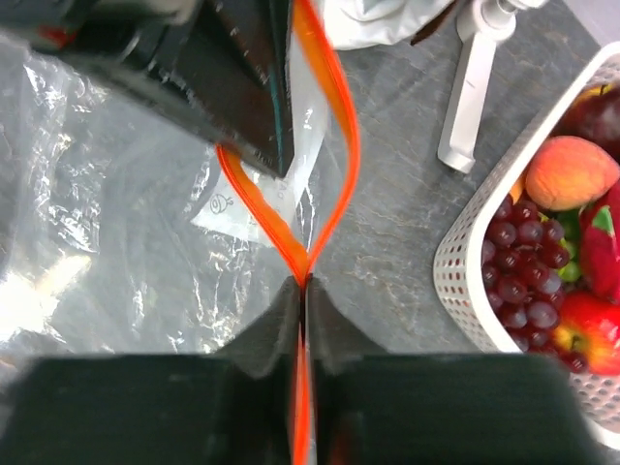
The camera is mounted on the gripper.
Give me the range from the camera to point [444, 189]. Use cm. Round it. 38
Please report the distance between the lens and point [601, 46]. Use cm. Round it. 49
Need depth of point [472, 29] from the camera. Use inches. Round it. 16
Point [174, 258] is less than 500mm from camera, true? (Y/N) Y
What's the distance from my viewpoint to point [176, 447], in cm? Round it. 3
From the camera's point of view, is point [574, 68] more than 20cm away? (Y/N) Y
